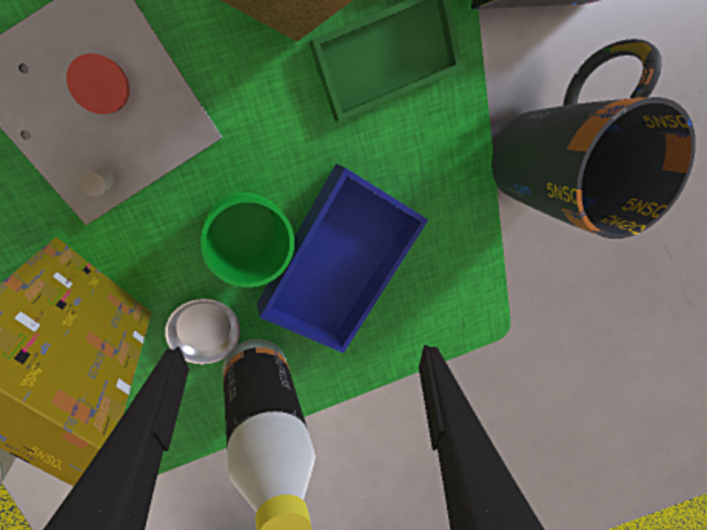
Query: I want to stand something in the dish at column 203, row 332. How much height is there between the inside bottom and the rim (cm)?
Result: 0.9
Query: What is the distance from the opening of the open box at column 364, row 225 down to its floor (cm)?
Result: 2.3
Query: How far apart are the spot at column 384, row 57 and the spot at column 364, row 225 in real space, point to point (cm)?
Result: 12.4
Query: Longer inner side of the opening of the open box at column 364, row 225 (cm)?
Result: 12.3
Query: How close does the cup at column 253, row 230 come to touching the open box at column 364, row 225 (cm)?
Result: 0.9
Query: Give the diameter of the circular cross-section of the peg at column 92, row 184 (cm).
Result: 1.5
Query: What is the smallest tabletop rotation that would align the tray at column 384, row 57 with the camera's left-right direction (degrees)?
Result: 19
